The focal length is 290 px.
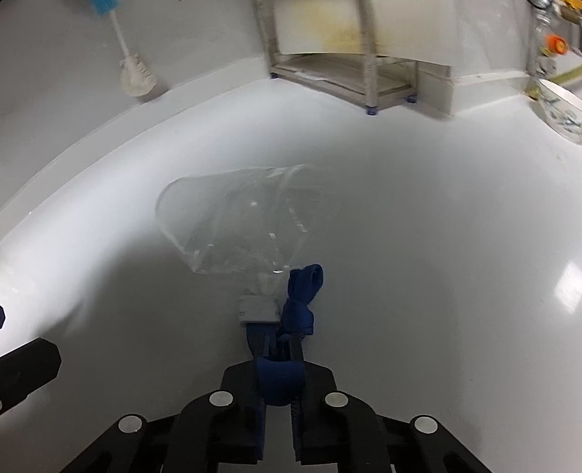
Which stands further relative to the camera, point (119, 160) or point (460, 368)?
point (119, 160)

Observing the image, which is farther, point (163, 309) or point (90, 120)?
point (90, 120)

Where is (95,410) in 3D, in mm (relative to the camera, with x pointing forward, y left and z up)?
(117, 116, -99)

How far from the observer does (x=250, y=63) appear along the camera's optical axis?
38.4cm

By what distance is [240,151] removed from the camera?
0.261m

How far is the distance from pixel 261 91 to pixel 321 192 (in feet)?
0.806

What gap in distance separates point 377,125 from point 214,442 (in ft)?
0.934

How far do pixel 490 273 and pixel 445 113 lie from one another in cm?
21.6

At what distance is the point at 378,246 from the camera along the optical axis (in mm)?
167

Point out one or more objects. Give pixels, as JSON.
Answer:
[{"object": "clear plastic cup", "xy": [237, 220]}]

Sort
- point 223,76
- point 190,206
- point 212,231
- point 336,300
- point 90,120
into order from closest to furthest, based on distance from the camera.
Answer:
1. point 336,300
2. point 212,231
3. point 190,206
4. point 90,120
5. point 223,76

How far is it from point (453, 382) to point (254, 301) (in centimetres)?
11.0

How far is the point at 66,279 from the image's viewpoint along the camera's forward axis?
192mm

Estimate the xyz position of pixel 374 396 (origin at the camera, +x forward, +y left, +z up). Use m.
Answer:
(0.112, -0.039, -0.071)

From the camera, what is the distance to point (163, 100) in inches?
13.74

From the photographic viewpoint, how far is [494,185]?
19.2 centimetres

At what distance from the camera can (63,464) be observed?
0.090 meters

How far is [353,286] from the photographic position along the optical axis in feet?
0.499
